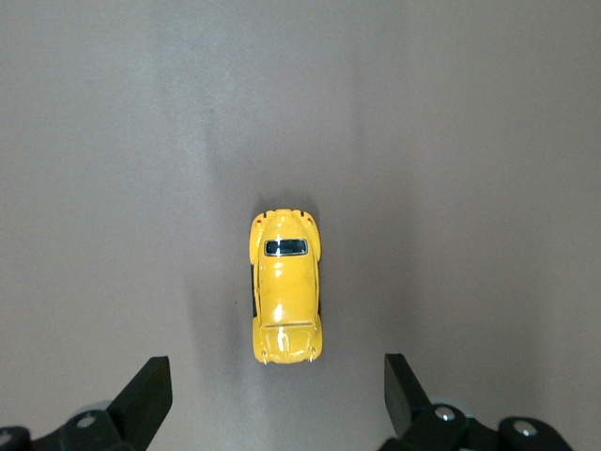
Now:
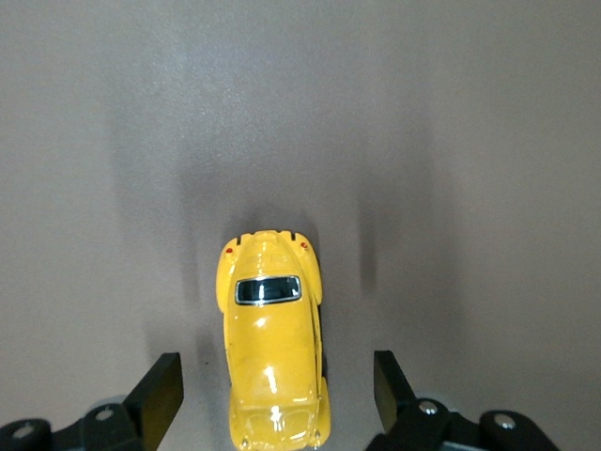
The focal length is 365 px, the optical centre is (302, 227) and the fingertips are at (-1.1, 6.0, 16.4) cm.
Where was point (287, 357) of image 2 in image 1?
[296, 291]
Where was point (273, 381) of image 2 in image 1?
[286, 309]
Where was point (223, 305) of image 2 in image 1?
[253, 256]
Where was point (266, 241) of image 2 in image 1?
[284, 215]
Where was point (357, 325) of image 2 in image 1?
[344, 276]
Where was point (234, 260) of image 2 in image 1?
[262, 228]
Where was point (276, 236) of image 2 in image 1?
[291, 213]
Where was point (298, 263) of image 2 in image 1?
[305, 231]
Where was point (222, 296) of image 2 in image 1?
[253, 250]
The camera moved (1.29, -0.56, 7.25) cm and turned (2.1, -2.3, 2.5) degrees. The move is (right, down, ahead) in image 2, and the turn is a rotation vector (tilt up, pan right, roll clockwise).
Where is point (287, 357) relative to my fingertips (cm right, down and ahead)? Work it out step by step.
Match in image 1: (296, 291)
Lens distortion: small
With the camera's turn undone = (296, 291) rotated by (-2.1, 2.3, -2.5) degrees = (314, 305)
Shift in y = 305 − 357 = -52 px
Pixels from centre = 305 − 227 = 78 px
Depth = (focal length × move down − pixels from centre × move ahead) ÷ shift = (365 × (-0.56) − 78 × 7.25) ÷ (-52) = (-204.4 − 565.5) ÷ (-52) = -769.9 ÷ (-52) = 14.8 cm
Right of the camera = (x − centre x) × depth ÷ focal length = (287 − 302) × 14.8 ÷ 365 = -0.6 cm
Down from the camera = (y − centre y) × depth ÷ focal length = (357 − 227) × 14.8 ÷ 365 = 5.3 cm
From the fingertips = (right, down, depth) − fingertips = (-0.6, 5.3, 14.8) − (-1.1, 6.0, 16.4) = (0.5, -0.7, -1.6) cm
Between the fingers? yes
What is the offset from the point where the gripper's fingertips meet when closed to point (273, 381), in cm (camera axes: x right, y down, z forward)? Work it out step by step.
Match in image 1: (286, 309)
Lens distortion: small
With the camera's turn undone = (286, 309) rotated by (-2.1, 2.3, -2.5) degrees = (304, 323)
Shift in y = 323 − 381 = -58 px
Pixels from centre = 323 − 227 = 96 px
Depth = (focal length × move down − pixels from centre × move ahead) ÷ shift = (365 × (-0.56) − 96 × 7.25) ÷ (-58) = (-204.4 − 696) ÷ (-58) = -900.4 ÷ (-58) = 15.5 cm
Right of the camera = (x − centre x) × depth ÷ focal length = (273 − 302) × 15.5 ÷ 365 = -1.2 cm
Down from the camera = (y − centre y) × depth ÷ focal length = (381 − 227) × 15.5 ÷ 365 = 6.5 cm
From the fingertips = (right, down, depth) − fingertips = (-1.2, 6.5, 15.5) − (-1.1, 6.0, 16.4) = (-0.1, 0.5, -0.9) cm
Between the fingers? yes
